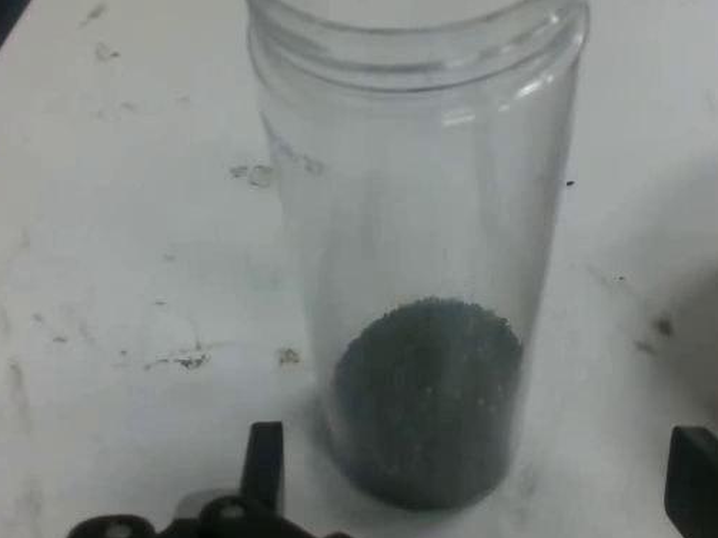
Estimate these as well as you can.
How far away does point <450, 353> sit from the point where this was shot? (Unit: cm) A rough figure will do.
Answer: About 22 centimeters.
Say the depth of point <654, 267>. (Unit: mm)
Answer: About 332 millimeters from the camera.
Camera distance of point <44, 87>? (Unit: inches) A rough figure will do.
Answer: About 17 inches.
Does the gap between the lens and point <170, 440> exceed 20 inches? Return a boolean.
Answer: False
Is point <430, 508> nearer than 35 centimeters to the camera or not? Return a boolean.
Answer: True
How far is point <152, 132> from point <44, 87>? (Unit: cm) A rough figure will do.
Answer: My estimate is 7 centimeters.
